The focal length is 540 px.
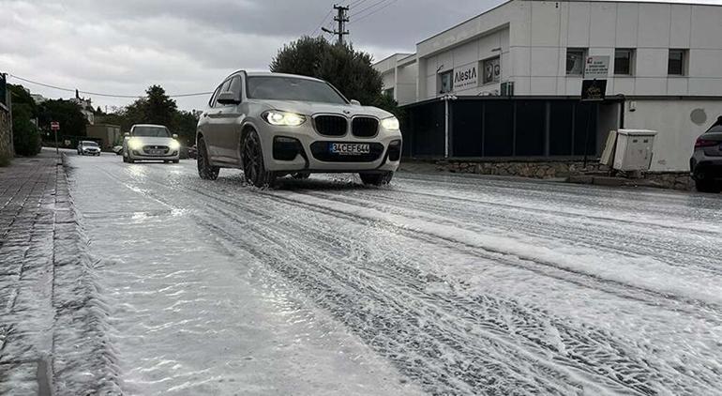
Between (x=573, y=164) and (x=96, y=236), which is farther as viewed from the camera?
(x=573, y=164)

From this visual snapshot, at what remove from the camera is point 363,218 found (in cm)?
443

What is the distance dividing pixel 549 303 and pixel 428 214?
2539 mm

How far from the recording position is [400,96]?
116ft

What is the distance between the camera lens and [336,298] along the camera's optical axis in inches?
88.1

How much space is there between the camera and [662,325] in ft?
6.27

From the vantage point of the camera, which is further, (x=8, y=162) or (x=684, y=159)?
(x=684, y=159)

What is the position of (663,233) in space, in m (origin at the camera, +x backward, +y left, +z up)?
(-3.83, -2.14, -0.25)

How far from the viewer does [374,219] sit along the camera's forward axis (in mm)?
4375

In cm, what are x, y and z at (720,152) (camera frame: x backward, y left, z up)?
(-862, -574, 73)

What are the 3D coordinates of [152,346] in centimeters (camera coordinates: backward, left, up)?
(-174, 67, -48)

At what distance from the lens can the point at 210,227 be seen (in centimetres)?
401

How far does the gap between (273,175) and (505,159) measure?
47.1 feet

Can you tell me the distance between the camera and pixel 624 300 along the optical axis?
2.19 metres

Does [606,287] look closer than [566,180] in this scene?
Yes

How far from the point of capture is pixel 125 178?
30.7 feet

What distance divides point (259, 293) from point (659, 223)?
343cm

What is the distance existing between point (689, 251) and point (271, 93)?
5.69m

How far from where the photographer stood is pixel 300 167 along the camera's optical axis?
21.9ft

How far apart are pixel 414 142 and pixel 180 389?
2134 cm

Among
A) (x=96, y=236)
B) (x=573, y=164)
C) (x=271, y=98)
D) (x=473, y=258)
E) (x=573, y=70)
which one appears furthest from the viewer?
(x=573, y=70)

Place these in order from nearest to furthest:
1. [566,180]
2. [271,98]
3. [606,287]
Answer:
[606,287]
[271,98]
[566,180]

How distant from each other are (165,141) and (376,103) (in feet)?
28.0
